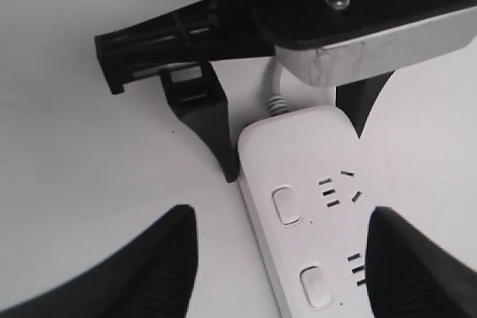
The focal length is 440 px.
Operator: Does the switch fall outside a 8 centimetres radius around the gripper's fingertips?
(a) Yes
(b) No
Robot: (a)
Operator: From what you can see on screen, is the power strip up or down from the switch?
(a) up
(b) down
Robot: (a)
